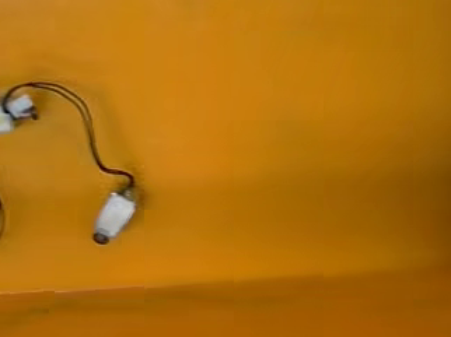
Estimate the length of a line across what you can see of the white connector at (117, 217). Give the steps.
True span ≈ 1.2 cm
Edge pixels: (102, 208), (127, 223)
Span in pixels = √((127 − 102)² + (223 − 208)²) = 29 px
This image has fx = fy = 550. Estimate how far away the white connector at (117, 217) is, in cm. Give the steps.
Distance = focal length × true span / span in pixels = 550 × 1.2 / 29 = 22.8 cm
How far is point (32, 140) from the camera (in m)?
0.22
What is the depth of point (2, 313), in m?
0.24
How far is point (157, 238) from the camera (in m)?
0.24
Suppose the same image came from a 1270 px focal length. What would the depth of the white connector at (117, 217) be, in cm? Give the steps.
Distance = focal length × true span / span in pixels = 1270 × 1.2 / 29 = 52.6 cm
